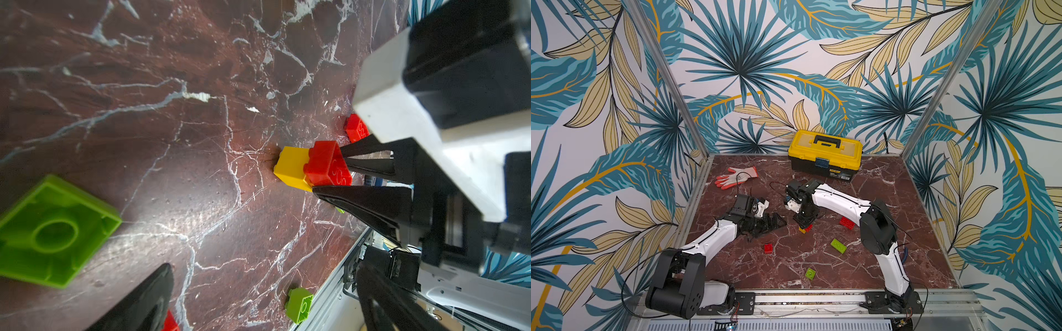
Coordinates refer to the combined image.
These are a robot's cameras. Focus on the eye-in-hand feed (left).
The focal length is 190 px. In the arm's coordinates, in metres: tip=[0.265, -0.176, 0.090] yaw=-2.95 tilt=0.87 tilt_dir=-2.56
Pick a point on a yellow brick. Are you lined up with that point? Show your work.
Yellow brick: pixel (291, 169)
Where the gripper would land, going straight down: (194, 222)
Offset right in the picture ≈ 0.090 m
Offset up in the picture ≈ 0.029 m
Picture right, in the arm's axes = (cos(yaw), sin(yaw)) = (cos(-2.95), sin(-2.95)) = (-0.982, -0.190)
Picture up, in the arm's axes = (-sin(yaw), cos(yaw)) = (0.190, -0.982)
Move = offset right × picture right + offset up × picture up = 0.090 × (-0.982, -0.190) + 0.029 × (0.190, -0.982) = (-0.083, -0.046) m
New position = tip + move = (0.265, -0.176) + (-0.083, -0.046) = (0.182, -0.222) m
Distance to move = √((-0.083)² + (-0.046)²) = 0.095 m
Lined up (within 0.02 m)? 0.095 ≥ 0.02, so no
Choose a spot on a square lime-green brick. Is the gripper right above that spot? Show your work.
Square lime-green brick: pixel (52, 231)
Where the gripper would land, going straight down: (194, 222)
Offset right in the picture ≈ -0.071 m
Offset up in the picture ≈ 0.025 m, after correcting for the viewing angle (in raw pixels, the point is below the landing spot)
Picture right, in the arm's axes = (cos(yaw), sin(yaw)) = (cos(-2.95), sin(-2.95)) = (-0.982, -0.190)
Picture up, in the arm's axes = (-sin(yaw), cos(yaw)) = (0.190, -0.982)
Move = offset right × picture right + offset up × picture up = -0.071 × (-0.982, -0.190) + 0.025 × (0.190, -0.982) = (0.074, -0.011) m
New position = tip + move = (0.265, -0.176) + (0.074, -0.011) = (0.339, -0.187) m
Distance to move = √(0.074² + (-0.011)²) = 0.075 m
Lined up (within 0.02 m)? 0.075 ≥ 0.02, so no
